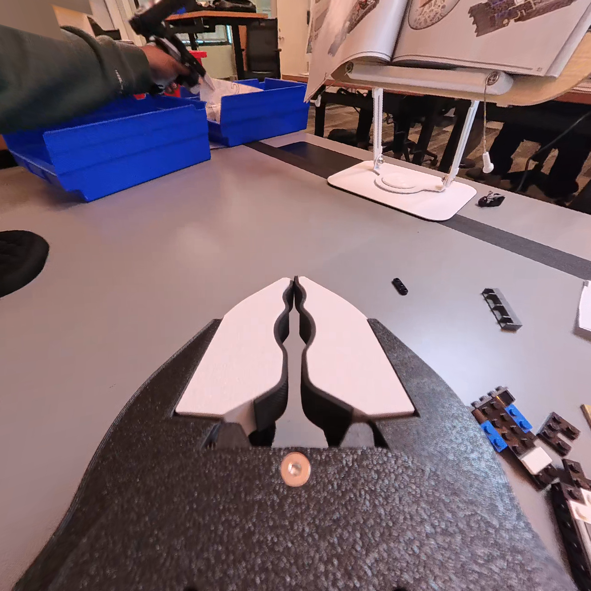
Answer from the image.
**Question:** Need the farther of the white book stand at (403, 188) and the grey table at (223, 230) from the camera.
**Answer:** My answer is the white book stand.

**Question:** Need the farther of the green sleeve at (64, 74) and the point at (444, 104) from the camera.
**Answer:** My answer is the point at (444, 104).

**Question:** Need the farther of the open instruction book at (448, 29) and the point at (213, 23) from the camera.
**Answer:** My answer is the point at (213, 23).

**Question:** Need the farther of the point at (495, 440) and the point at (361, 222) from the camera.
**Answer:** My answer is the point at (361, 222).

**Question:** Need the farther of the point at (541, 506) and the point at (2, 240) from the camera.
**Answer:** My answer is the point at (2, 240).

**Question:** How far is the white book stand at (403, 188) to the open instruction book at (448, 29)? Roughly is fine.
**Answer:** They're about 19 centimetres apart.

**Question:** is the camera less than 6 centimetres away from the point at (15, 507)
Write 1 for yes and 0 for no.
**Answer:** 0

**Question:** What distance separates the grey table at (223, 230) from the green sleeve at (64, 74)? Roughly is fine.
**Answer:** About 35 centimetres, straight-line.

